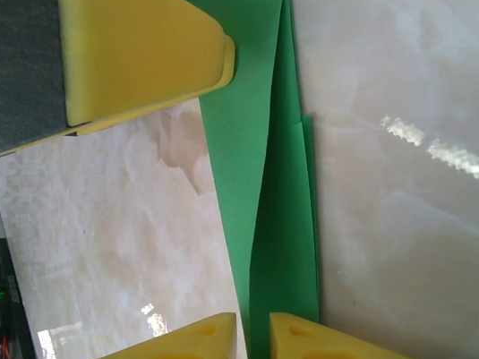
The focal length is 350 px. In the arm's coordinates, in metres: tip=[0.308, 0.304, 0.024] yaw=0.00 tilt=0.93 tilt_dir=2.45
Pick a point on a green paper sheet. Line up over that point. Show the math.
Green paper sheet: at (256, 127)
Where the gripper would land: (267, 325)
Offset right in the picture ≈ -0.003 m
Offset up in the picture ≈ 0.057 m
Picture right, in the arm's axes = (cos(yaw), sin(yaw)) = (cos(0.00), sin(0.00)) = (1.000, 0.000)
Picture up, in the arm's axes = (-sin(yaw), cos(yaw)) = (0.000, 1.000)
Move = offset right × picture right + offset up × picture up = -0.003 × (1.000, 0.000) + 0.057 × (0.000, 1.000) = (-0.003, 0.057) m
New position = tip + move = (0.308, 0.304) + (-0.003, 0.057) = (0.305, 0.361) m
Length of the move = √((-0.003)² + 0.057²) = 0.057 m
Lined up before moving (within 0.02 m)? 0.057 ≥ 0.02, so no
